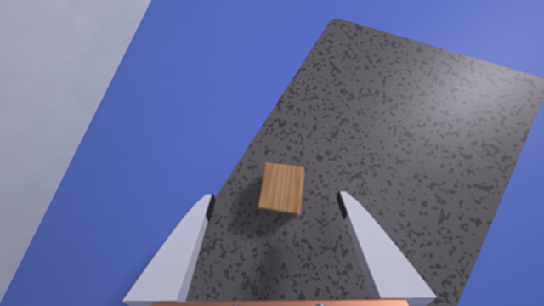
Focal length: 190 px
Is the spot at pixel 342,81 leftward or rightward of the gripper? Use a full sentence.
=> For alignment with the spot at pixel 342,81, the direction of travel is right.
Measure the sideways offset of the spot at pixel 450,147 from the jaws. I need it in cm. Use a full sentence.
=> The lateral offset of the spot at pixel 450,147 from the gripper fingertips is 16.7 centimeters right.
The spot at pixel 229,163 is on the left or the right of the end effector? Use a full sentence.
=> Horizontally, the spot at pixel 229,163 is offset from the gripper to the left.
